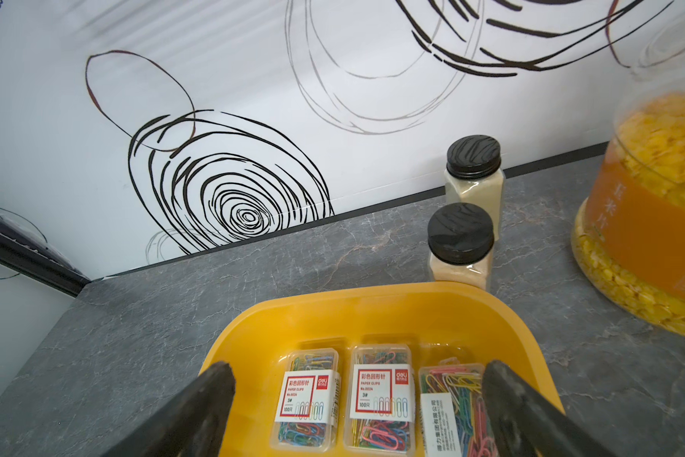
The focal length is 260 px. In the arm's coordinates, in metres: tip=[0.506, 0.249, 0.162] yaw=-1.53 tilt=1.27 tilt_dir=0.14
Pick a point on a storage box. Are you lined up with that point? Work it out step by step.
Storage box: at (356, 293)
Going straight down, the gripper lands at: (413, 436)
Error right in the image ~ -0.026 m
Error up in the image ~ 0.081 m
Image right, in the arm's axes = (cos(yaw), sin(yaw)) = (cos(-1.53), sin(-1.53)) = (0.041, -0.999)
Image up, in the arm's axes = (-sin(yaw), cos(yaw)) = (0.999, 0.041)
Move = error right * image right + error up * image up = -0.026 * (0.041, -0.999) + 0.081 * (0.999, 0.041) = (0.080, 0.029) m
Goal = tip + move = (0.506, 0.249) + (0.080, 0.029) = (0.586, 0.278) m
Length of the move = sqrt(0.080**2 + 0.029**2) = 0.085 m
Lined up (within 0.02 m)? 0.085 >= 0.02, so no
